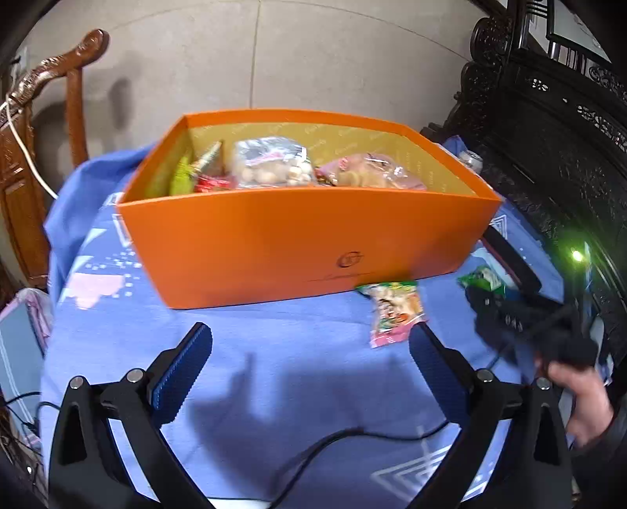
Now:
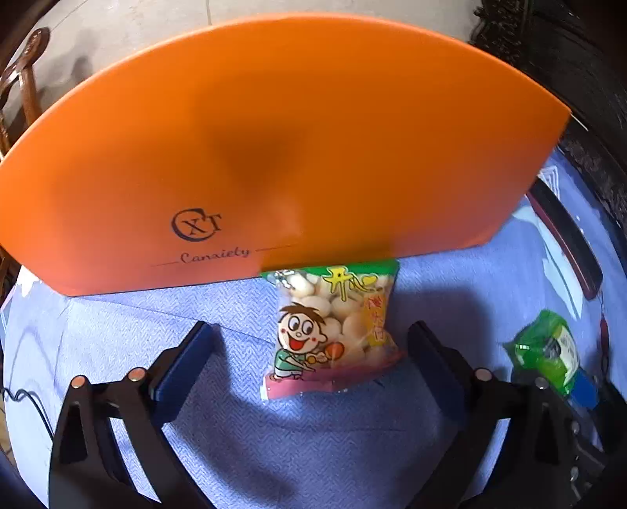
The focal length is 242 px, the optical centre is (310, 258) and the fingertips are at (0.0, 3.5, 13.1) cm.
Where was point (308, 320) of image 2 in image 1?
[387, 305]
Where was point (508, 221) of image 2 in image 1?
[468, 257]
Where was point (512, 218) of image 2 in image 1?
[471, 256]
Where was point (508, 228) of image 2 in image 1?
[469, 262]
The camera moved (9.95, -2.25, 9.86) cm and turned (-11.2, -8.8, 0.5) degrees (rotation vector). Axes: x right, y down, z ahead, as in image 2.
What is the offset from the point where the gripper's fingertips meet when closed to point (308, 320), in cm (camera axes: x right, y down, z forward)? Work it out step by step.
Match in image 1: (387, 305)
Lens distortion: small
Without the rotation = (387, 305) rotated by (11.2, 8.8, -0.5) degrees = (429, 258)
Disparity in x = 429 − 308 = 121 px
Pixels from centre = 429 − 310 = 119 px
Depth = (focal length × move right − pixels from centre × move ahead) / disparity = (242 × 9.95 − 119 × 9.86) / 121 = (2407.9 − 1173.34) / 121 = 1234.56 / 121 = 10.2 cm
Right of the camera = (x − centre x) × depth / focal length = (308 − 310) × 10.2 / 242 = -0.1 cm
Down from the camera = (y − centre y) × depth / focal length = (320 − 258) × 10.2 / 242 = 2.6 cm
Offset = (right, down, depth) − fingertips = (-0.1, 2.6, 10.2) − (0.0, 3.5, 13.1) = (-0.1, -0.9, -2.9) cm
Between the fingers? maybe
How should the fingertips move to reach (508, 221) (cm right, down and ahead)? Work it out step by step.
Match in image 1: (468, 257)
Lens distortion: too large to triangulate
Estimated depth ≈ 13.9 cm
Right of the camera ≈ 15.3 cm
Down from the camera ≈ -2.8 cm
Offset = (right, down, depth) − fingertips = (15.3, -2.8, 13.9) − (0.0, 3.5, 13.1) = (15.3, -6.3, 0.8) cm
Between the fingers? no
